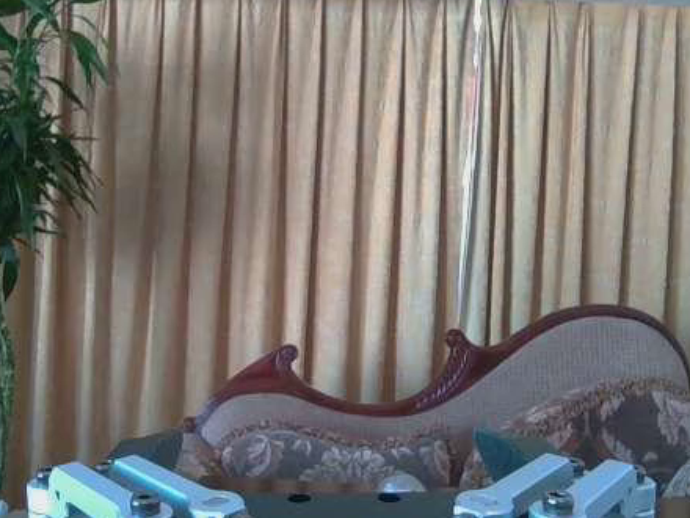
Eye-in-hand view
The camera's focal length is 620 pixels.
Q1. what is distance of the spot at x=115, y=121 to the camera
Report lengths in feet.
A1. approx. 8.5 feet

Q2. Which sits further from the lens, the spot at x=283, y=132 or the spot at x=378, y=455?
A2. the spot at x=283, y=132

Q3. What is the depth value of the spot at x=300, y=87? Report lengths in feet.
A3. approx. 8.7 feet

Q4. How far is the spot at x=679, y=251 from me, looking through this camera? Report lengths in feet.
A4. approx. 9.1 feet

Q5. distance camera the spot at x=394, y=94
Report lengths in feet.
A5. approx. 8.8 feet

